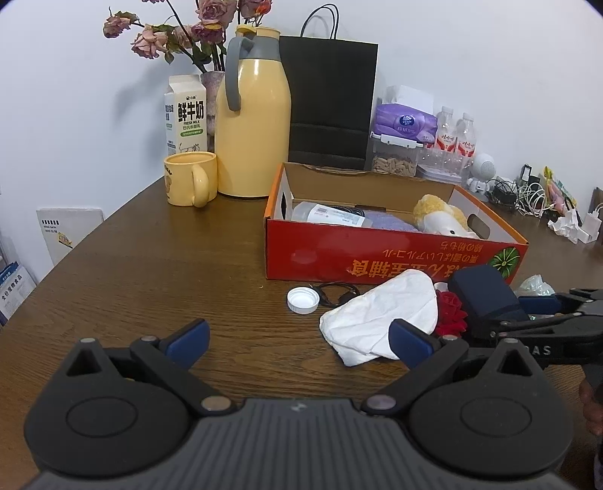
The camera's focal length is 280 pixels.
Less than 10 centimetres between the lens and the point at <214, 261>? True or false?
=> false
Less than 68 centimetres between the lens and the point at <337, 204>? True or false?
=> true
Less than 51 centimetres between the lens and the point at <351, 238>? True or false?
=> true
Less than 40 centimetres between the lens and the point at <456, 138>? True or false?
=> false
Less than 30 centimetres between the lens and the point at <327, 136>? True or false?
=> false
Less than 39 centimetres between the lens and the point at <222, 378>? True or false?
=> true
